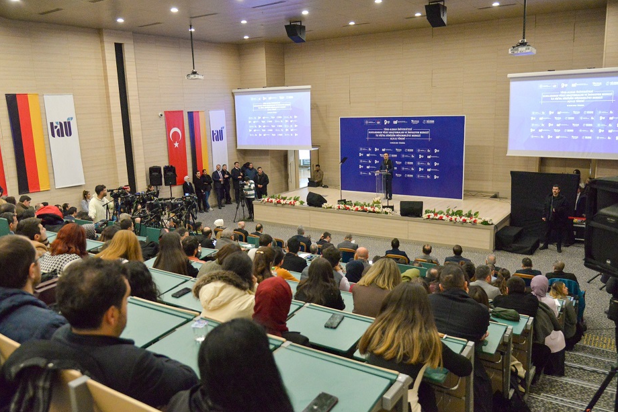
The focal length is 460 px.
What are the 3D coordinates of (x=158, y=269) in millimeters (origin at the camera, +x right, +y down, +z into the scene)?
(-1329, 564, 4092)

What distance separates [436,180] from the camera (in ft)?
39.8

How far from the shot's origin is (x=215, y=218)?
12189 mm

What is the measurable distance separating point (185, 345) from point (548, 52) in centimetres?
1162

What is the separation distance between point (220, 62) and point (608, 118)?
1022 cm

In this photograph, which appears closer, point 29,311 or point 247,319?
point 247,319

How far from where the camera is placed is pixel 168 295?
3294 millimetres

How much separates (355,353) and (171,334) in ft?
3.11

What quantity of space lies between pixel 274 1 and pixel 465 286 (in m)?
7.45

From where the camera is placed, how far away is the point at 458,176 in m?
11.8

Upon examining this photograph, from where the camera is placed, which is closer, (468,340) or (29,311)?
(29,311)

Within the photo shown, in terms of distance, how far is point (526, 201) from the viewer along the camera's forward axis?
10073 mm

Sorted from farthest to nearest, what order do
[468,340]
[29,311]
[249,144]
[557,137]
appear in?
[249,144], [557,137], [468,340], [29,311]

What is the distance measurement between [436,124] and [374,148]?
1811 millimetres

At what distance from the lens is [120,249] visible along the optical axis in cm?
382

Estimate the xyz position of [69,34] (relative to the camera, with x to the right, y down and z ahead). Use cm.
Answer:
(-536, -383, 1020)

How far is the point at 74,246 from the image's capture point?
3844 mm

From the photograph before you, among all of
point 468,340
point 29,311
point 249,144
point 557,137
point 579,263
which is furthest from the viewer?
point 249,144

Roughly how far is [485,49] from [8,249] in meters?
12.1

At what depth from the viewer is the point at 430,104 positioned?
41.9 feet

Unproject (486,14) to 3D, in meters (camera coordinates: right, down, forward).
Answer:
(4.13, -4.47, 10.85)

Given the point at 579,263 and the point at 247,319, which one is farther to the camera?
the point at 579,263

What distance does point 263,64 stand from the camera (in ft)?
46.7
